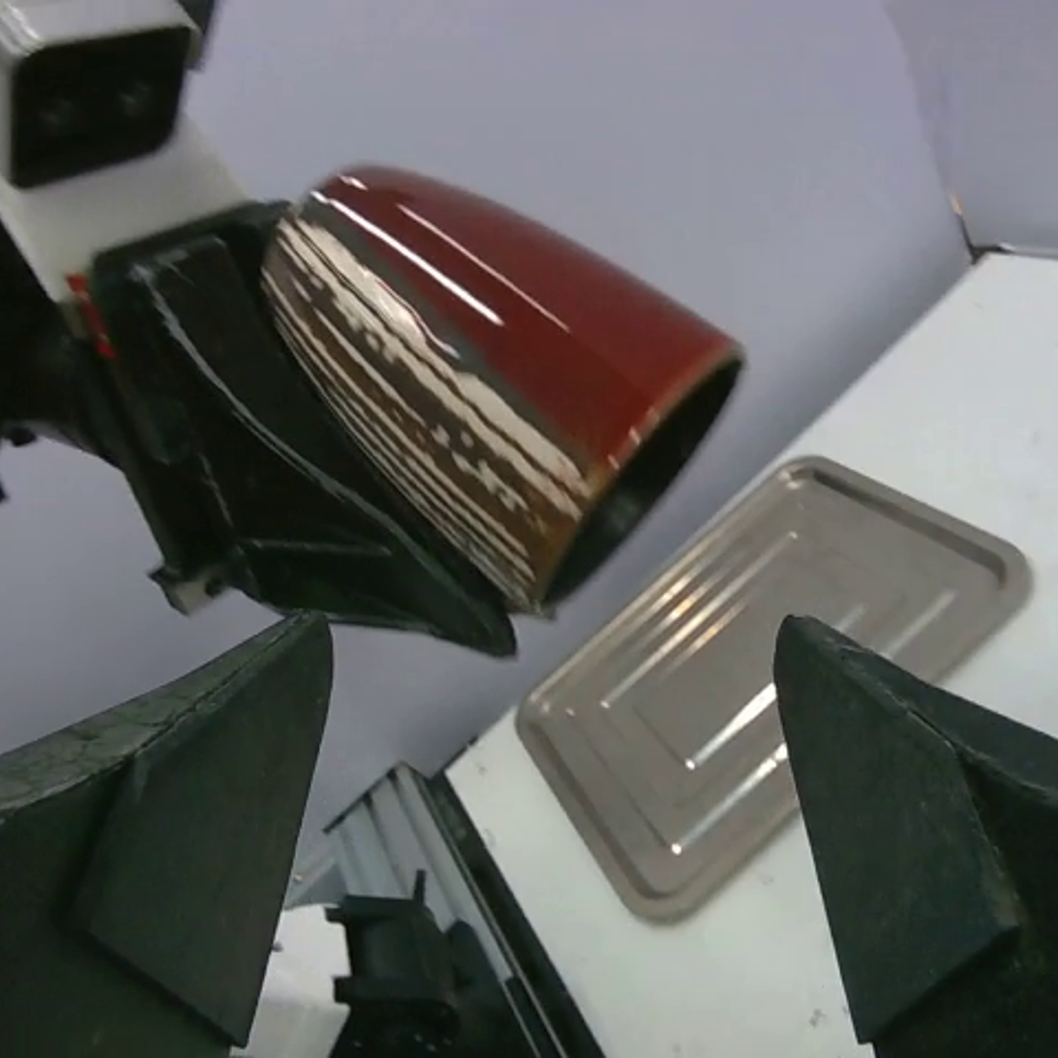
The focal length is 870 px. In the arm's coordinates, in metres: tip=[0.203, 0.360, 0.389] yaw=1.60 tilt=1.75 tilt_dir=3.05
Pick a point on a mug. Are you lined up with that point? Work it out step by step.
Mug: at (512, 375)
Going straight down, the gripper lands: below the picture
Gap right in the picture ≈ 0.012 m
Gap up in the picture ≈ 0.031 m
Picture right, in the arm's axes = (cos(yaw), sin(yaw)) = (cos(1.60), sin(1.60)) = (-0.029, 1.000)
Picture up, in the arm's axes = (-sin(yaw), cos(yaw)) = (-1.000, -0.029)
Move = gap right · picture right + gap up · picture up = 0.012 · (-0.029, 1.000) + 0.031 · (-1.000, -0.029) = (-0.031, 0.011) m
Target = tip + move = (0.203, 0.360) + (-0.031, 0.011) = (0.172, 0.371) m
Length of the move = √((-0.031)² + 0.011²) = 0.033 m
Lined up (within 0.02 m)? 0.033 ≥ 0.02, so no
